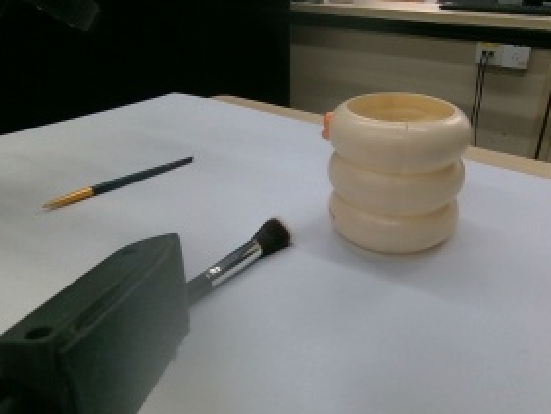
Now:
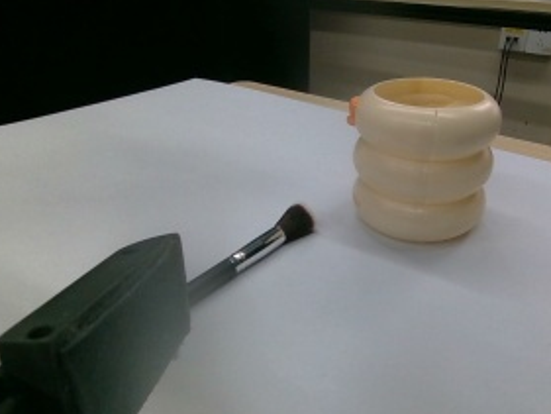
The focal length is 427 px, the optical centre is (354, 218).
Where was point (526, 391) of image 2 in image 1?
[497, 398]
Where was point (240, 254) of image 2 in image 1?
[216, 268]
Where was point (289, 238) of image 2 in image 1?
[265, 252]
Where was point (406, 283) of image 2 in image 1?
[382, 294]
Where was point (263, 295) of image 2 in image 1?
[239, 309]
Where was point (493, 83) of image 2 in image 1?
[470, 96]
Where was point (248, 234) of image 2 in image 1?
[224, 248]
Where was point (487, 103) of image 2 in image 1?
[457, 117]
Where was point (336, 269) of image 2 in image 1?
[312, 282]
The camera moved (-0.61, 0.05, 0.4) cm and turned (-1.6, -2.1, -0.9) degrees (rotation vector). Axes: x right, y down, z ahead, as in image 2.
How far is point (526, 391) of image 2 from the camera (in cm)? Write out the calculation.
Match in image 1: (497, 398)
Lens distortion: small
Without the rotation = (497, 398) rotated by (1.6, 2.1, 0.9) degrees = (510, 389)
Shift in x = 510 - 526 = -16 px
Pixels from centre = 510 - 354 = 156 px
Depth = (focal length * move right - pixels from centre * move ahead) / shift = (427 * (-0.61) - 156 * 0.4) / (-16) = (-260.47 - 62.4) / (-16) = -322.87 / (-16) = 20.2 cm
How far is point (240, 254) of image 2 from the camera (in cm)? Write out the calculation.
Match in image 1: (216, 268)
Lens distortion: small
Without the rotation = (216, 268) rotated by (1.6, 2.1, 0.9) degrees = (233, 253)
Shift in x = 233 - 240 = -7 px, too small to triangulate
Depth ≈ 28.2 cm
